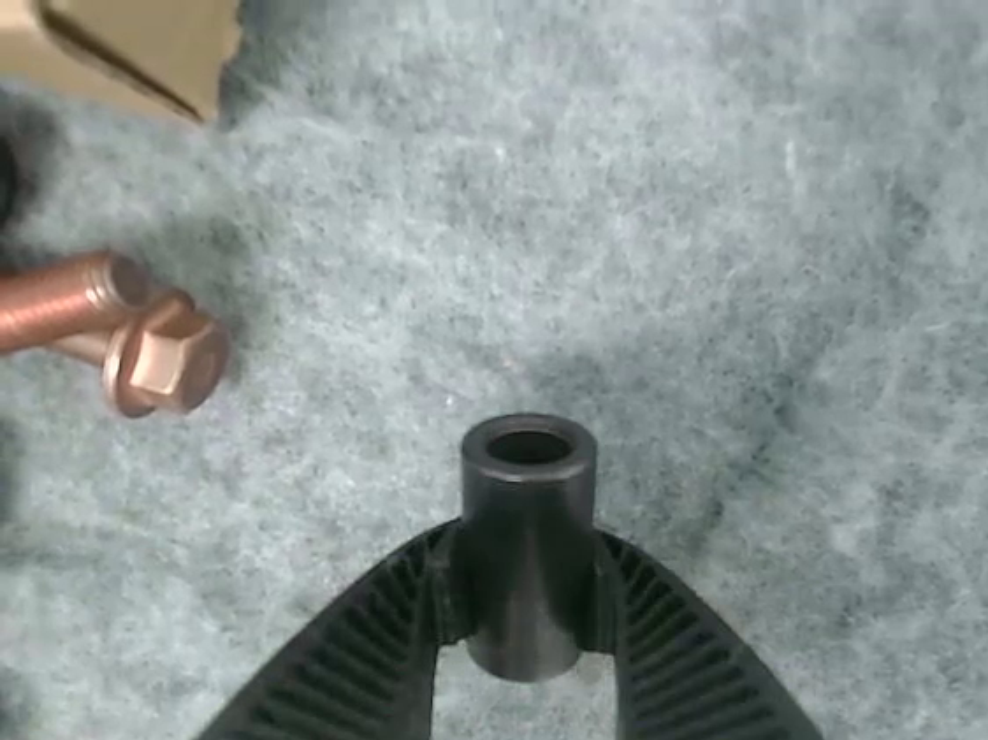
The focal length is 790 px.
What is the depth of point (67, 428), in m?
0.13
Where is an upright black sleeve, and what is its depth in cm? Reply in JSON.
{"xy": [526, 529], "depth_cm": 10.7}
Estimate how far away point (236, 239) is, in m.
0.13
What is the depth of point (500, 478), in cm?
10.4
